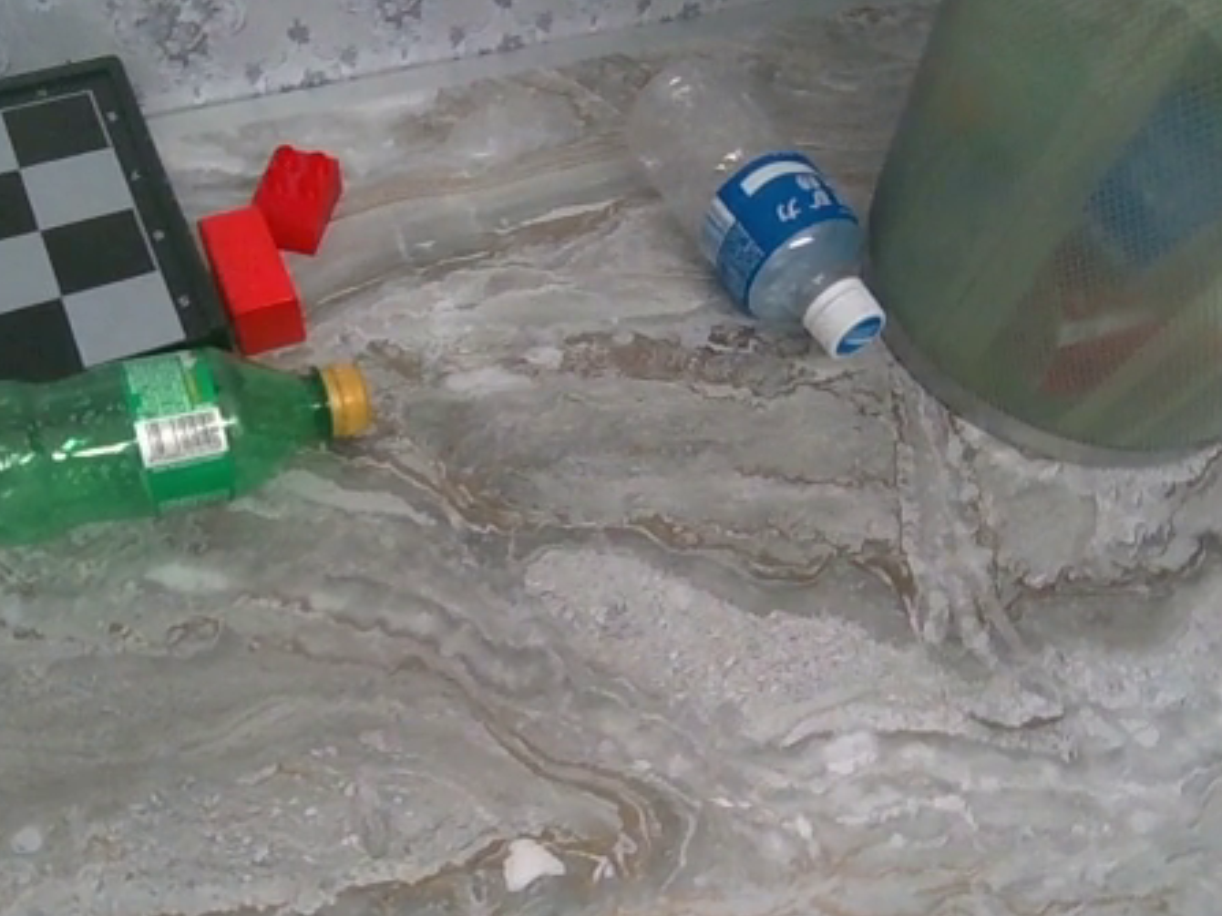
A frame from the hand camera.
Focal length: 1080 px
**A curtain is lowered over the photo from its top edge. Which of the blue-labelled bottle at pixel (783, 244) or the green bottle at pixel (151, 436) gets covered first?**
The blue-labelled bottle.

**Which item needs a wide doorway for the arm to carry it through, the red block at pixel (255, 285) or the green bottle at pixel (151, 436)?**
The green bottle.

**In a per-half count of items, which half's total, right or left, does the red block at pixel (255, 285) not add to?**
Right.

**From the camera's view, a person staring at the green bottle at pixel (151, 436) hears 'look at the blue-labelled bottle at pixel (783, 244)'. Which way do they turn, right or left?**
Right.

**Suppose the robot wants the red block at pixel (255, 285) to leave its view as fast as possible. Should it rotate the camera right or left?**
Right.

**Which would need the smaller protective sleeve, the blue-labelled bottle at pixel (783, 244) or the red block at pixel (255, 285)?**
The red block.

